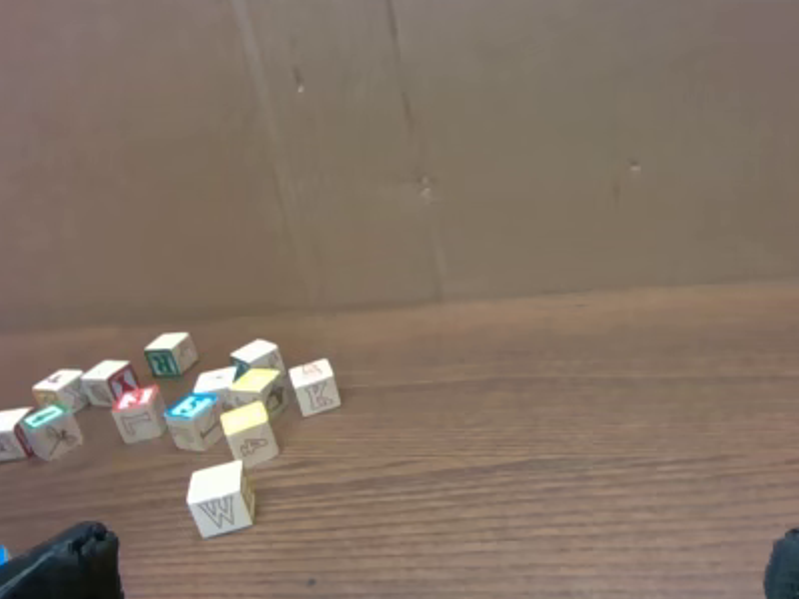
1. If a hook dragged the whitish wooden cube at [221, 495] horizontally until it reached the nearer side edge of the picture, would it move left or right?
left
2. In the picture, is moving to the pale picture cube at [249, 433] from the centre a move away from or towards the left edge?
towards
